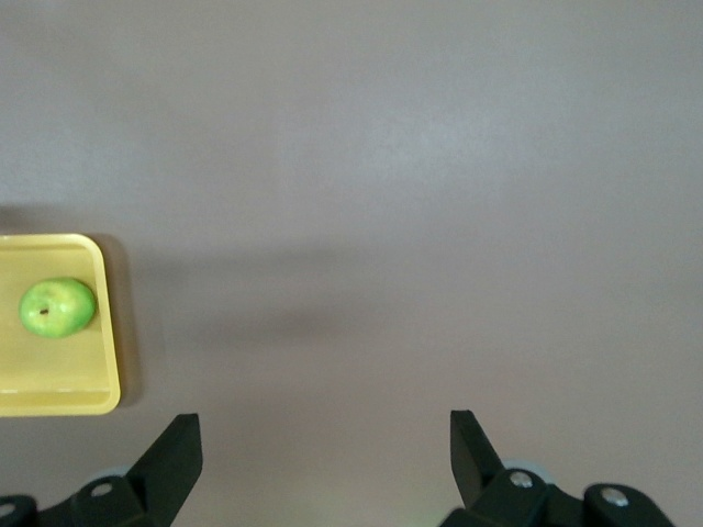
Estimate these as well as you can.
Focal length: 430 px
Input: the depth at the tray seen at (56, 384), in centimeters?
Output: Roughly 63.4cm.
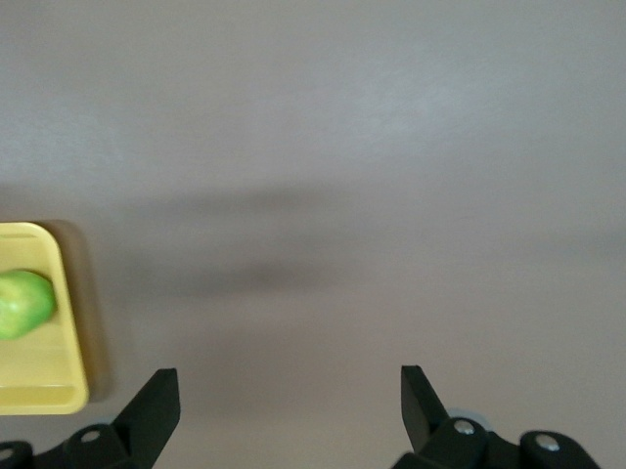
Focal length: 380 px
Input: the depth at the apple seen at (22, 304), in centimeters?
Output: Roughly 43.9cm.
